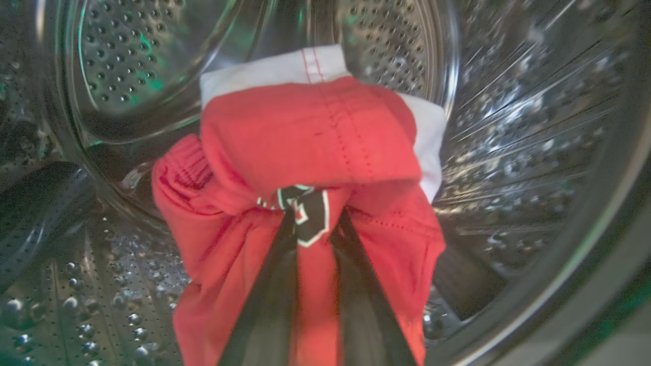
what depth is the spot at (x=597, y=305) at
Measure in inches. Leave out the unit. 3.8
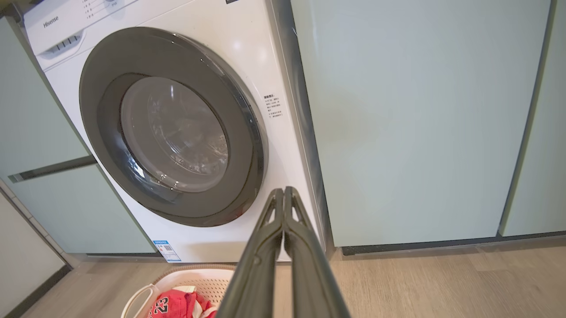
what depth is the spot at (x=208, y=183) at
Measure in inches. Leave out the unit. 23.3
